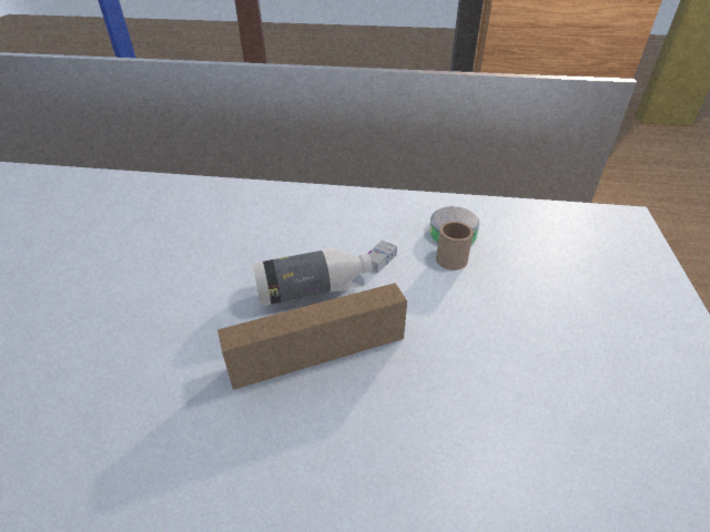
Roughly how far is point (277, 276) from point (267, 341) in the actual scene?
5 inches
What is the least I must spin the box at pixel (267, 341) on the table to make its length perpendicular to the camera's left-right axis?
70°
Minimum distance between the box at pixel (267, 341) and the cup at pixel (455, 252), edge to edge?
6 inches
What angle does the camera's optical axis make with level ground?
40°
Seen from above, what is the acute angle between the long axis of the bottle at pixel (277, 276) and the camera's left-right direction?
16°
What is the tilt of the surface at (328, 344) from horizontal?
90°
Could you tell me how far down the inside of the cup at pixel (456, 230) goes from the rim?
2 inches
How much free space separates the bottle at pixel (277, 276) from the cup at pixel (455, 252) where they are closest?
5 inches
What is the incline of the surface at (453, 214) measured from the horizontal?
0°
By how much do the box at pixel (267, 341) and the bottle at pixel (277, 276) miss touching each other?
3 inches
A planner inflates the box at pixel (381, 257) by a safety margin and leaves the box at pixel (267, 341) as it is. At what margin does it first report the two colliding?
4 inches
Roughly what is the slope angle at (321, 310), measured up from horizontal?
0°
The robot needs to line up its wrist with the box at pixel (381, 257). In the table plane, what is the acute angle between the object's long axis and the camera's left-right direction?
54°
